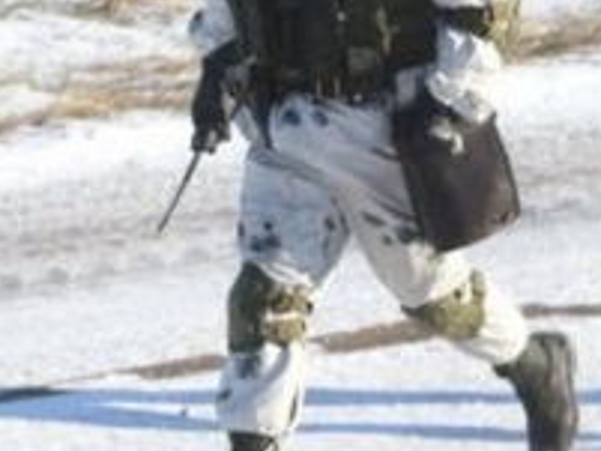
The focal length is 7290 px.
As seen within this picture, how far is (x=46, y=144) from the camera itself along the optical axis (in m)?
25.2

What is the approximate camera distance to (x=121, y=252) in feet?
73.1

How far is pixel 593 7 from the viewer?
2901cm

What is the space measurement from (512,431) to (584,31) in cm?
993

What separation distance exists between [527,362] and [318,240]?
1.02 meters

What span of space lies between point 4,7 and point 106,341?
9660 mm

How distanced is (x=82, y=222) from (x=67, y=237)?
0.33m

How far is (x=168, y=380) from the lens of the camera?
1942 cm

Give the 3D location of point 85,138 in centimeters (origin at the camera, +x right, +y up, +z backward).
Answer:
(-75, 30, -2534)

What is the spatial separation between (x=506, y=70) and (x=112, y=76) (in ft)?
5.81

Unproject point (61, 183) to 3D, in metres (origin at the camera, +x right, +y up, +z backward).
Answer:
(-0.79, 0.14, -24.25)

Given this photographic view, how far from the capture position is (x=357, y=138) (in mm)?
16171

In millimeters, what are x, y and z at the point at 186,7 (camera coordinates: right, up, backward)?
(-461, 885, -29565)

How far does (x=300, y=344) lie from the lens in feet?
53.6

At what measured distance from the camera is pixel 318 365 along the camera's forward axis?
763 inches

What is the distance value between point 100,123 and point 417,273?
931cm

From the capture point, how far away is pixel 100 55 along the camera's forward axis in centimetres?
2831

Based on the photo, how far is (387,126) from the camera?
52.9 feet
